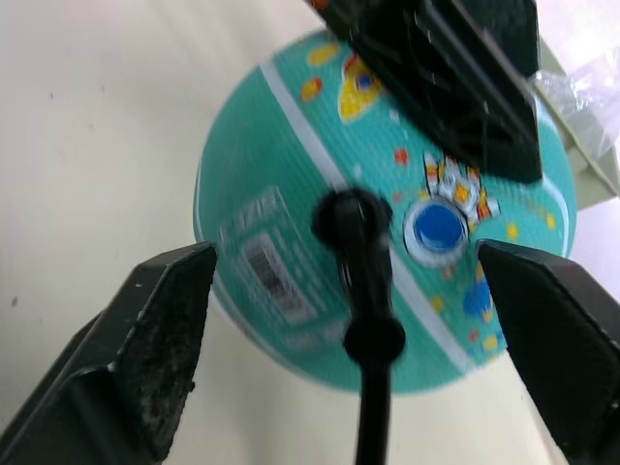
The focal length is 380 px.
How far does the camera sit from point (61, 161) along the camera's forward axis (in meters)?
0.188

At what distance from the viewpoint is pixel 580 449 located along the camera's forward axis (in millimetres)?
65

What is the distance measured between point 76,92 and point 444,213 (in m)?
0.205

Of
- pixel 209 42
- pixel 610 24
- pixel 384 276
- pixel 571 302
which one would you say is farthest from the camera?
pixel 610 24

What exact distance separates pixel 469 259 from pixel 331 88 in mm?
61

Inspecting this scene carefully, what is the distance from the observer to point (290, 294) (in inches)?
4.39

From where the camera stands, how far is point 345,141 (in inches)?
4.06

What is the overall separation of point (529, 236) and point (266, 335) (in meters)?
0.086

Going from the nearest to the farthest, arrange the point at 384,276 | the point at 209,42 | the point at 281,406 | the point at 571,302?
1. the point at 571,302
2. the point at 384,276
3. the point at 281,406
4. the point at 209,42

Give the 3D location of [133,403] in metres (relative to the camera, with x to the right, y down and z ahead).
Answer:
(-0.028, 0.027, 0.060)

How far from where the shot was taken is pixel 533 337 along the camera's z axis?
7.6cm

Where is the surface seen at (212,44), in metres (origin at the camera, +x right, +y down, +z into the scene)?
(-0.072, -0.141, 0.285)

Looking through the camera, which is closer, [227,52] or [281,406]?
[281,406]

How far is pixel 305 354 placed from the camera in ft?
0.396

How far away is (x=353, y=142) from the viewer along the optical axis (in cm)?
10.3

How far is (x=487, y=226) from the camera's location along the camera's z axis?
10.7cm

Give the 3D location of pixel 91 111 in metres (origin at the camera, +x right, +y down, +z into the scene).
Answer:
(-0.119, -0.065, 0.206)

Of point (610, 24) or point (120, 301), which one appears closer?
point (120, 301)

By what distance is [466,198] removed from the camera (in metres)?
0.105

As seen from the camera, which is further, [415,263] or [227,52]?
[227,52]

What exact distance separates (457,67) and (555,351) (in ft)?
0.228

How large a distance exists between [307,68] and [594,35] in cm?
69.7

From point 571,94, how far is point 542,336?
20.08 inches
